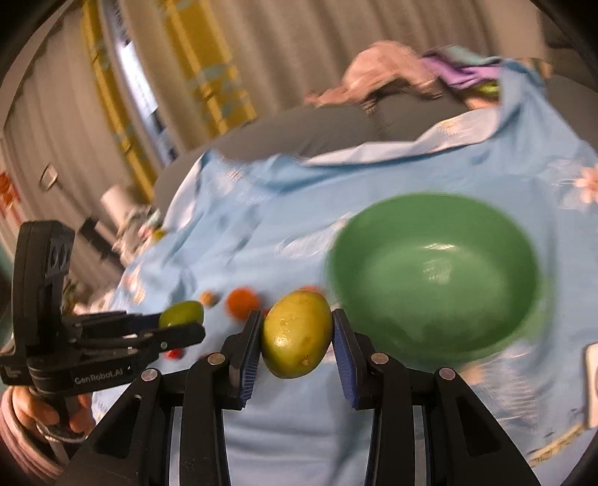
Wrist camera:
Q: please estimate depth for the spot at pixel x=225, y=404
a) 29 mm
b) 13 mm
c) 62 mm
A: c
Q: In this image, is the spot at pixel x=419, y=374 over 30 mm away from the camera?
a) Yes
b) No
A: a
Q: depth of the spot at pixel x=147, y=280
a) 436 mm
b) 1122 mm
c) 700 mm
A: a
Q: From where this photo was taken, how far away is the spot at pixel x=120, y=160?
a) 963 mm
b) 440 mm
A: a
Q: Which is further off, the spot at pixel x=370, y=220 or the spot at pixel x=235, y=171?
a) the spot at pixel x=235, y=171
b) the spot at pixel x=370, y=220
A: a
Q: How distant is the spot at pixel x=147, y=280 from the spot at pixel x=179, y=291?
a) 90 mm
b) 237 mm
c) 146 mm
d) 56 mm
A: c
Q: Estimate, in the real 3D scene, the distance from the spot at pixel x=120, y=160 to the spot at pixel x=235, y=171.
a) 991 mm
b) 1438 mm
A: a
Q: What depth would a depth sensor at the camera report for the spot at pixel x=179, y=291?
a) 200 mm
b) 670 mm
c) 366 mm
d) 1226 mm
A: c
